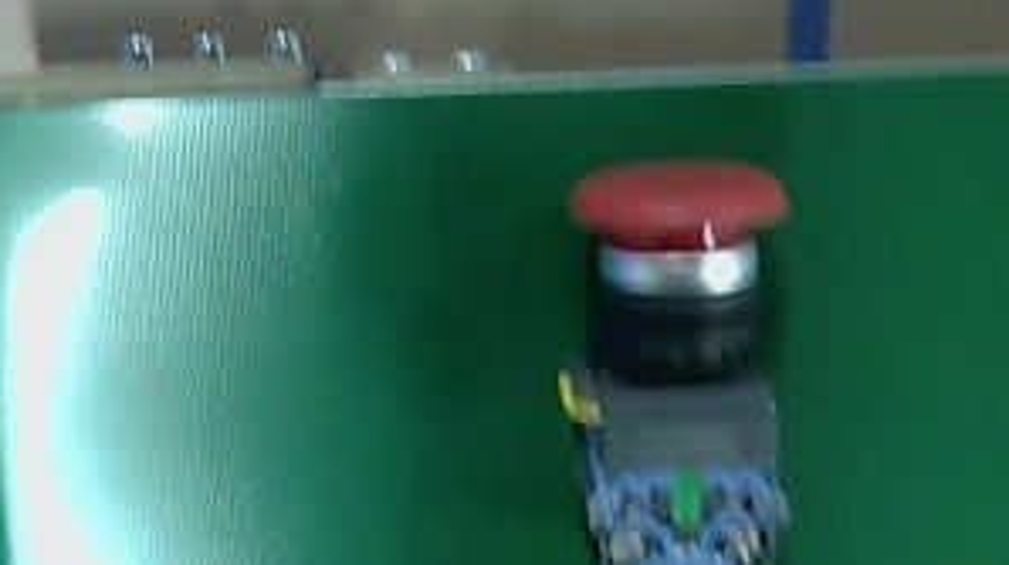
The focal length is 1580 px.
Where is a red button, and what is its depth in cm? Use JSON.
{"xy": [661, 201], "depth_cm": 30.8}
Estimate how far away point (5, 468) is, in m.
0.335
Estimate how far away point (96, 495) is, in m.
0.337
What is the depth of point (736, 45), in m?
0.376
